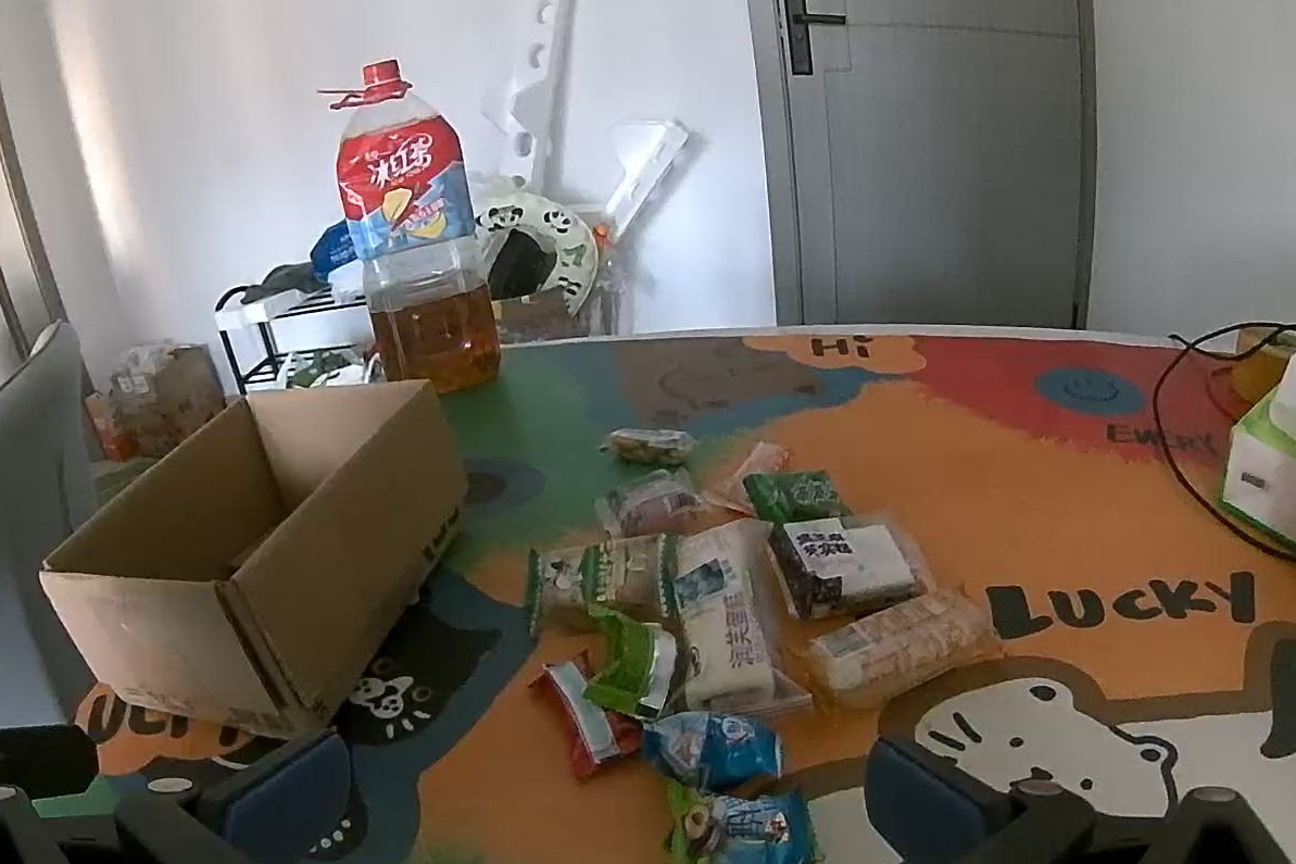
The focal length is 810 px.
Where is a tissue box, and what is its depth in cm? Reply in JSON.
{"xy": [1294, 490], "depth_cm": 34.8}
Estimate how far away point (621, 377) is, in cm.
67.6
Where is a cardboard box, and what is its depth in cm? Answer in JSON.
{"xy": [238, 588], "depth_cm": 30.9}
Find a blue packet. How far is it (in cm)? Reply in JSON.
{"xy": [702, 750], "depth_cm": 30.4}
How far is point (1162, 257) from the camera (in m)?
1.337
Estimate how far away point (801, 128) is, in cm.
178.2
